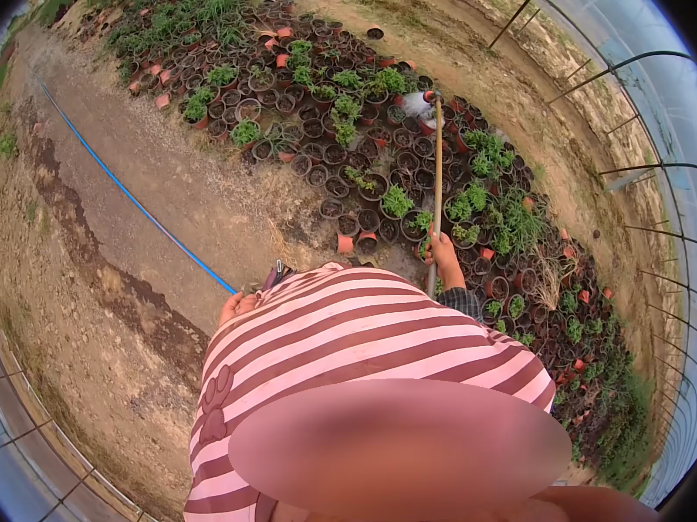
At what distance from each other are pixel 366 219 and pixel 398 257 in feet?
0.90

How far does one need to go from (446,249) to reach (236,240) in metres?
1.14

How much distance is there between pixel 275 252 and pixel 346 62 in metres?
1.30

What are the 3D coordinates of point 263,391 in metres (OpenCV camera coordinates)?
(-0.067, 0.105, 0.189)

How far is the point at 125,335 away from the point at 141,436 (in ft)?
3.40

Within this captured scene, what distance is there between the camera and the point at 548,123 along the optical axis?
5.388 feet

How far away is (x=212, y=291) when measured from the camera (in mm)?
1392

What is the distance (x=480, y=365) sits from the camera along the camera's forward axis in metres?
0.19

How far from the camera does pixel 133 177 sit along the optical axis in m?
1.31

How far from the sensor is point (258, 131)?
49.92 inches

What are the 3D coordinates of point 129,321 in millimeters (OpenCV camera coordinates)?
(-1508, 414, 1360)

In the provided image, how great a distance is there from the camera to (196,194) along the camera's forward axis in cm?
135.9

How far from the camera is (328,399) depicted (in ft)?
0.56

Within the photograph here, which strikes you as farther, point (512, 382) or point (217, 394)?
point (217, 394)

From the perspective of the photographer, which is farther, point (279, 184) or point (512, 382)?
point (279, 184)

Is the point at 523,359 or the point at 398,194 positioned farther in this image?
the point at 398,194

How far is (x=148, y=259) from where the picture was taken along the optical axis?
1.35 m

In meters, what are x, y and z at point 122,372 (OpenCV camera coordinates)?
(-1.724, 0.852, 1.372)

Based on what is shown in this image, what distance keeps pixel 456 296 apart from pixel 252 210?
1218mm

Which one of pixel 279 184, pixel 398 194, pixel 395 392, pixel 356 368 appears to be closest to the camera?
pixel 395 392

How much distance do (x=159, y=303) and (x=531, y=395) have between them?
182.8 cm

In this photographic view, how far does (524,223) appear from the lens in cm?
148.8

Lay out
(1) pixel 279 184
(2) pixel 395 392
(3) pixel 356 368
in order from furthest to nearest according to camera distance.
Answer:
(1) pixel 279 184
(3) pixel 356 368
(2) pixel 395 392
